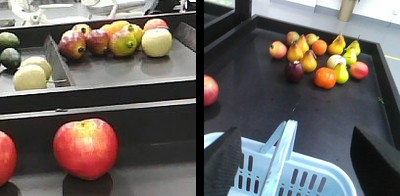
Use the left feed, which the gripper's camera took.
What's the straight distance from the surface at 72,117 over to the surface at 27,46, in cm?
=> 83.1 centimetres.
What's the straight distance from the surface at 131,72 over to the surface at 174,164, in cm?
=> 50.7 centimetres.
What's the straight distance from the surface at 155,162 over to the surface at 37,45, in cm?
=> 91.0 centimetres.
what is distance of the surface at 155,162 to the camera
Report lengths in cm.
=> 78.1 centimetres.
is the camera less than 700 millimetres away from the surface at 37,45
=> No.
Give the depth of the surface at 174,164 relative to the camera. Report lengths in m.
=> 0.773 metres.
